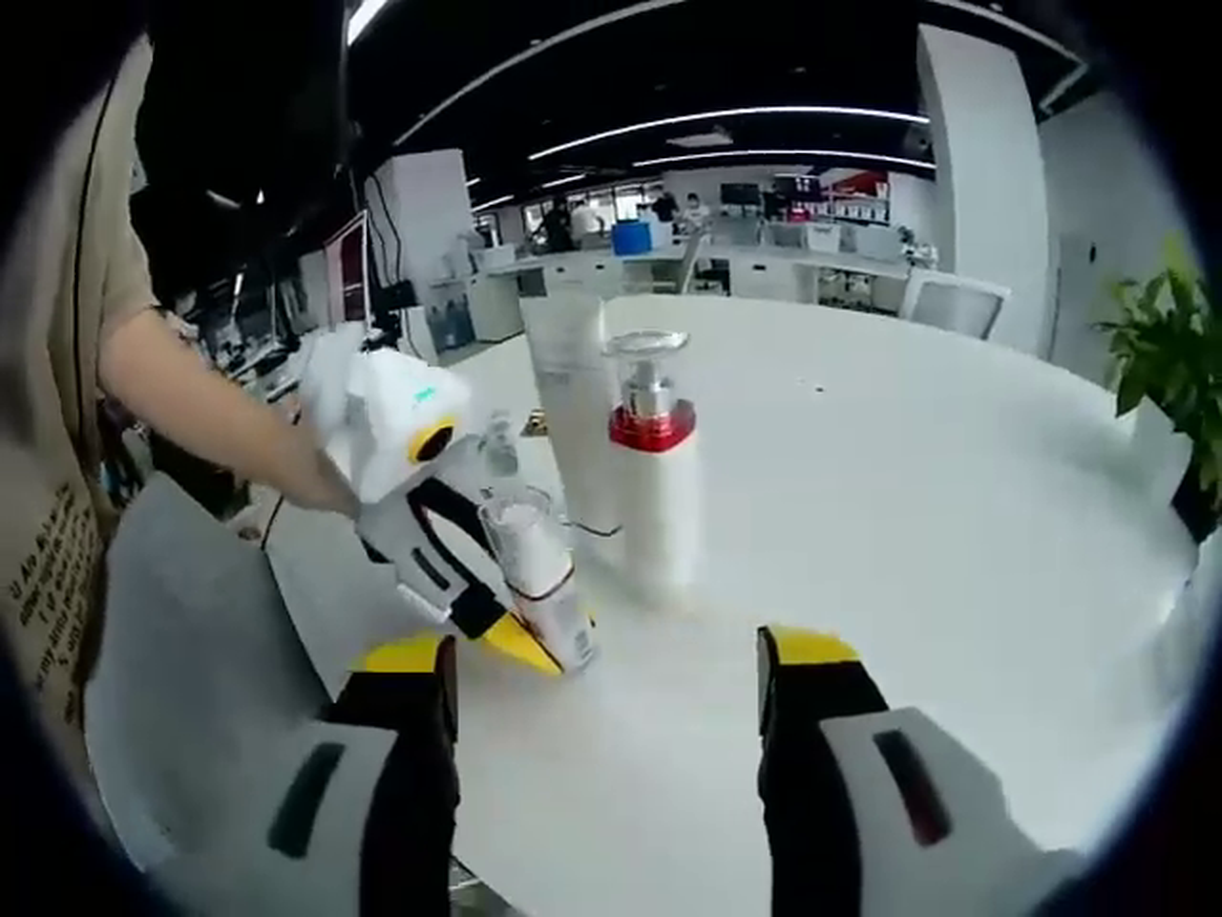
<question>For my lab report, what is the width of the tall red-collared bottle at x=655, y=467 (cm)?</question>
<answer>4.6 cm</answer>
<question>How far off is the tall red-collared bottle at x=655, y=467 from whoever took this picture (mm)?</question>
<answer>195 mm</answer>
